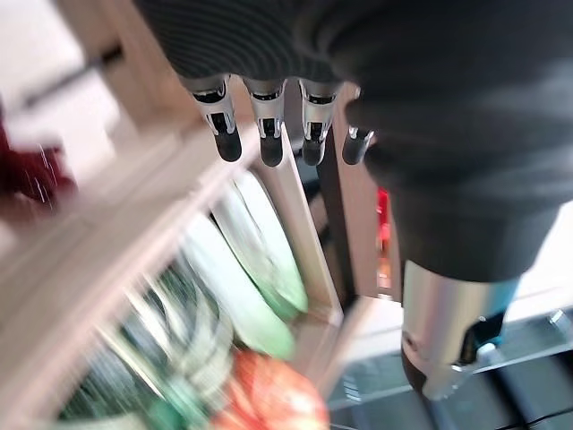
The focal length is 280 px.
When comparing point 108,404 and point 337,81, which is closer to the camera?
point 337,81

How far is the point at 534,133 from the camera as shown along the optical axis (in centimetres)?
3.8

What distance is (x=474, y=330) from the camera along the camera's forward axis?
67 mm

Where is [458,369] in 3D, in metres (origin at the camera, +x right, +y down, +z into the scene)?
(0.045, 0.038, 0.077)

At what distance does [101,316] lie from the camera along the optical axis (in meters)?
0.159

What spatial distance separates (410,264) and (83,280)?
0.179 meters

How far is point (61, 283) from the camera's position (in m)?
0.164

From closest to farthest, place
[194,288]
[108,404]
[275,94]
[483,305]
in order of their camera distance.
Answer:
[483,305]
[275,94]
[108,404]
[194,288]

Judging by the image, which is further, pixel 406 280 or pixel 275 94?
pixel 275 94

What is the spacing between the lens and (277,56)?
62 mm

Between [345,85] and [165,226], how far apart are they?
19.1cm

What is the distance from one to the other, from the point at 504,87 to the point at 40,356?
202 mm

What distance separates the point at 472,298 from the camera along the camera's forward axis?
61 millimetres

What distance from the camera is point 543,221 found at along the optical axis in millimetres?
47

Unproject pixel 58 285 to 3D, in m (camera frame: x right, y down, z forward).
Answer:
(-0.138, 0.031, 0.164)

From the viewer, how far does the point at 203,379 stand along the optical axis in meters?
0.265

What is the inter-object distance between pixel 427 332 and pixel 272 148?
0.395 feet

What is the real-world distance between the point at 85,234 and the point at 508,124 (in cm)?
23.0

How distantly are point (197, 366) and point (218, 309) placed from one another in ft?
0.187

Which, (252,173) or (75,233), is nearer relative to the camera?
(75,233)

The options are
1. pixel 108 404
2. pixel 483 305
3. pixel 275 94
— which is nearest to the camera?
pixel 483 305

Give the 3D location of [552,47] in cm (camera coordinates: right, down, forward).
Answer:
(3.0, -2.1, 3.2)

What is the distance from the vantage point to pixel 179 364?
0.240 m
